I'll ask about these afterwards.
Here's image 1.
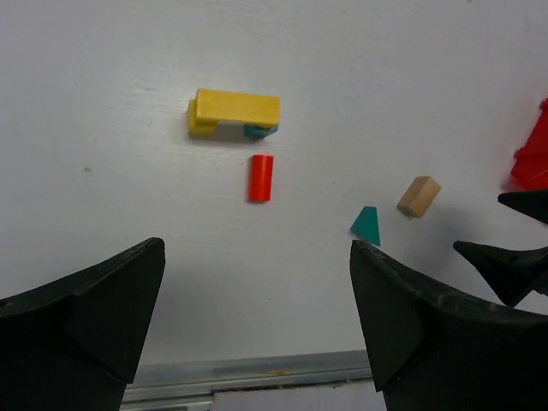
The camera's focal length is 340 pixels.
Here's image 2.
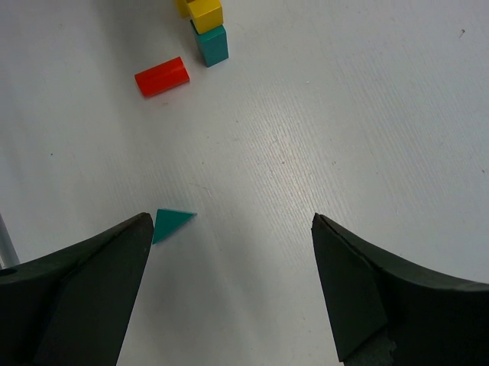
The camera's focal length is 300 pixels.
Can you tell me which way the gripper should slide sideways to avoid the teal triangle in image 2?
right
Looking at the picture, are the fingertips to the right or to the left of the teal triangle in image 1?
left
